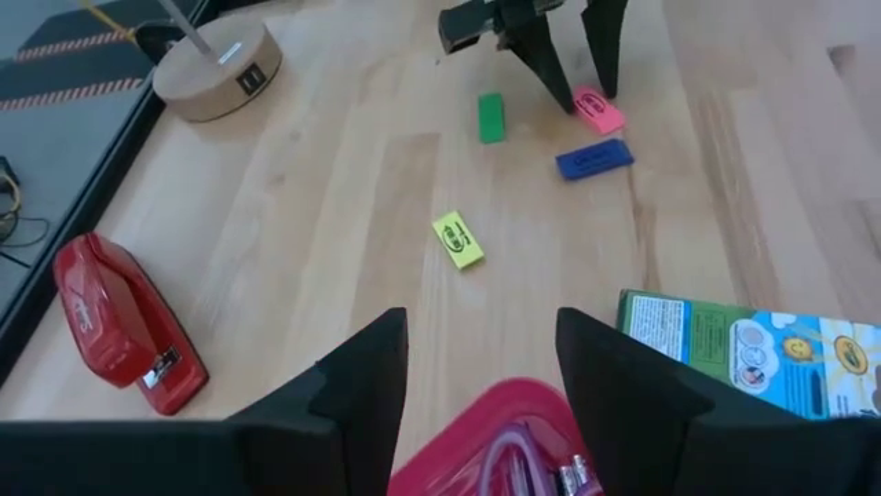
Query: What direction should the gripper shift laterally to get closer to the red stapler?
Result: left
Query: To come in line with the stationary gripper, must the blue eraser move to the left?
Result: yes
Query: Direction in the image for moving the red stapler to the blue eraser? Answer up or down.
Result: up
